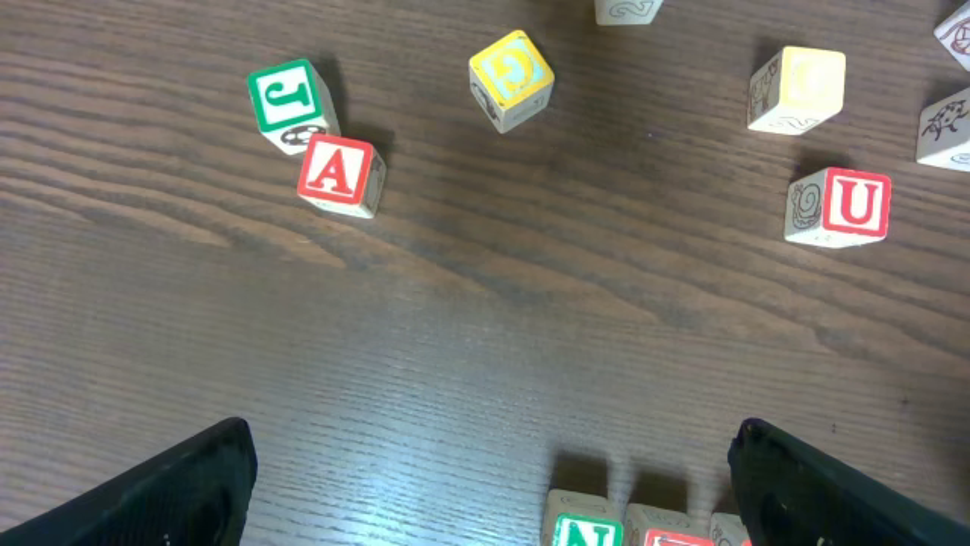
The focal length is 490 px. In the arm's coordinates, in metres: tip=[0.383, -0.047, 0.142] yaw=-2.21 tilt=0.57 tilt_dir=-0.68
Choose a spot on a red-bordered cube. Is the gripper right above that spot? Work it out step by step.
Red-bordered cube: at (341, 176)
Where the gripper would land: (479, 375)
Error right in the image ≈ -0.063 m
Error up in the image ≈ 0.090 m
Image right, in the arm's axes = (cos(yaw), sin(yaw)) = (cos(-2.21), sin(-2.21)) = (-0.597, -0.803)
Image up, in the arm's axes = (-sin(yaw), cos(yaw)) = (0.803, -0.597)
Move = error right × image right + error up × image up = -0.063 × (-0.597, -0.803) + 0.090 × (0.803, -0.597) = (0.110, -0.003) m
New position = tip + move = (0.383, -0.047) + (0.110, -0.003) = (0.493, -0.050) m
Distance to move = √(0.110² + (-0.003)²) = 0.110 m
Lined up (within 0.02 m)? 0.110 ≥ 0.02, so no
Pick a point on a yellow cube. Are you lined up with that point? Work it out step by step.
Yellow cube: at (799, 82)
Where the gripper would land: (479, 375)
Error right in the image ≈ 0.147 m
Error up in the image ≈ 0.138 m
Image right, in the arm's axes = (cos(yaw), sin(yaw)) = (cos(-2.21), sin(-2.21)) = (-0.597, -0.803)
Image up, in the arm's axes = (-sin(yaw), cos(yaw)) = (0.803, -0.597)
Move = error right × image right + error up × image up = 0.147 × (-0.597, -0.803) + 0.138 × (0.803, -0.597) = (0.023, -0.200) m
New position = tip + move = (0.383, -0.047) + (0.023, -0.200) = (0.406, -0.247) m
Distance to move = √(0.023² + (-0.200)²) = 0.201 m
Lined up (within 0.02 m)? 0.201 ≥ 0.02, so no
